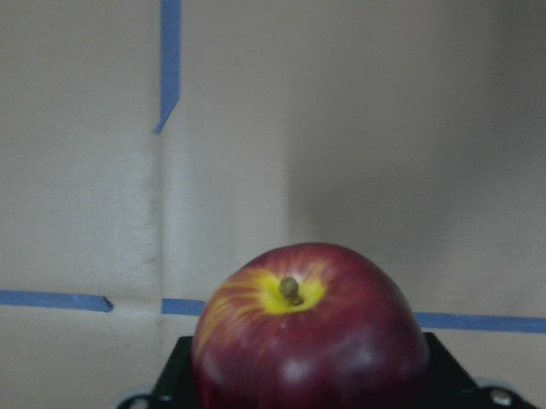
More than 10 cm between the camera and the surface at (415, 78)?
Yes.
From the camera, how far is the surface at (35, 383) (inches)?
Close to 9.8 in.
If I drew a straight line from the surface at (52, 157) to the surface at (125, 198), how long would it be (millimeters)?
Somewhere around 44 mm.
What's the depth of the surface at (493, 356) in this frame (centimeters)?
The depth is 23.1 cm.
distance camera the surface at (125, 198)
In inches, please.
Somewhere near 8.5 in.
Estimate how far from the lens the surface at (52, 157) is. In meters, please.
Looks like 0.211 m.
